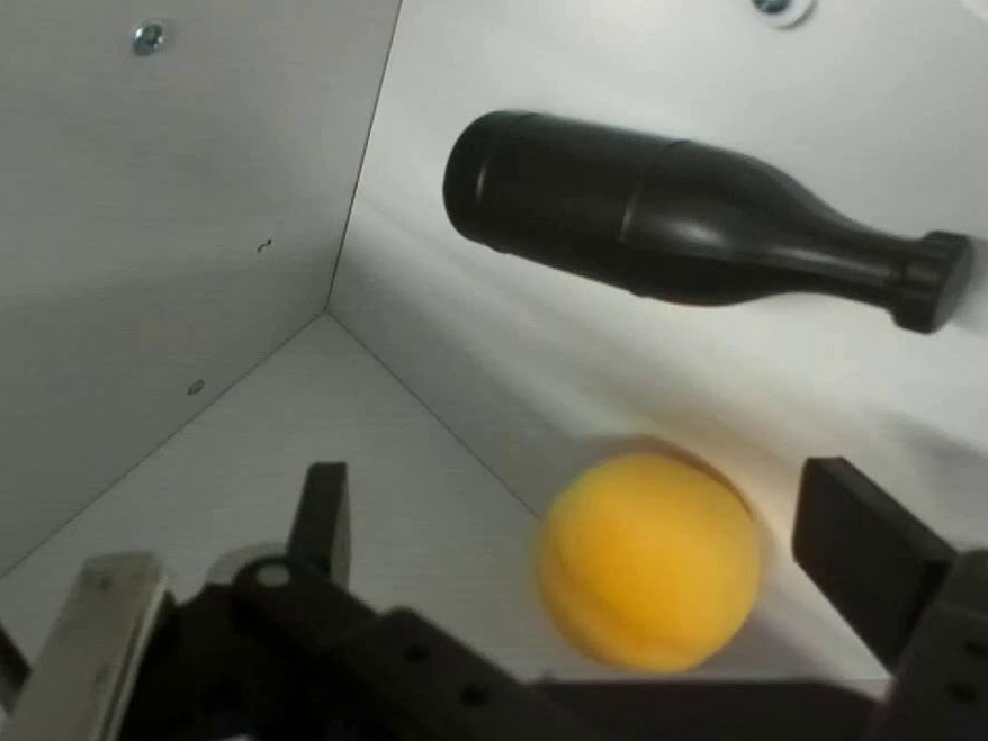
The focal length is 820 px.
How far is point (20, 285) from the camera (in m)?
0.19
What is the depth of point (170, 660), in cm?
10.7
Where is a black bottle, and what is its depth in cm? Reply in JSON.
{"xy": [686, 208], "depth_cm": 17.8}
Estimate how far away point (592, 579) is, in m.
0.25
